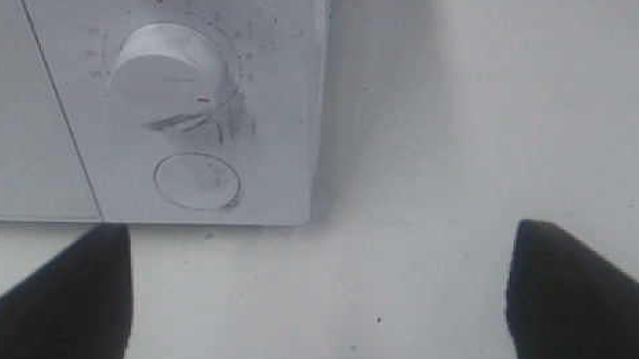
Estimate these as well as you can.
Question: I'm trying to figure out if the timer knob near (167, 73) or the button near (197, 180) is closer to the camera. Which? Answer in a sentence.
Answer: The timer knob near (167, 73) and the button near (197, 180) differ in depth, and the closer of them is the timer knob.

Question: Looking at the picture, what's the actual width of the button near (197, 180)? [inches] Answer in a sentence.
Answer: The width of the button near (197, 180) is 1.4 inches.

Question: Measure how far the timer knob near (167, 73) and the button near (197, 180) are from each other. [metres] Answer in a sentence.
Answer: A straight line from the timer knob near (167, 73) to the button near (197, 180) would be 0.073 metres long.

